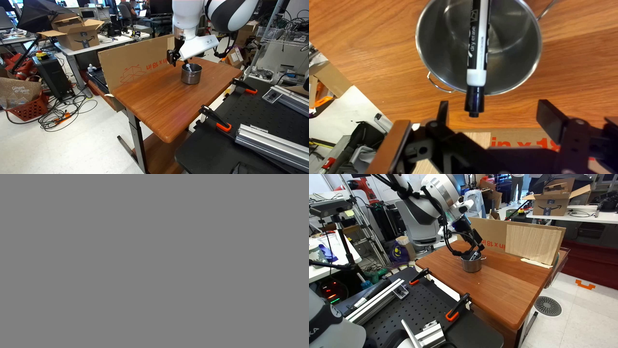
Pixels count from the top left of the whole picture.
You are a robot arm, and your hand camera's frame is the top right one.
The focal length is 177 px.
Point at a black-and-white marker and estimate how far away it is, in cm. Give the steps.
Position in the image: (477, 58)
Opposite edges: (467, 58), (487, 58)
Size in pixels = 487 - 467 = 20 px
Physical size ≈ 1.6 cm
Depth = focal length · physical size / size in pixels = 177 · 1.6 / 20 = 14.2 cm
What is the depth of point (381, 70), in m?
0.29
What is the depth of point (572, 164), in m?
0.07
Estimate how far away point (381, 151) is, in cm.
9.0
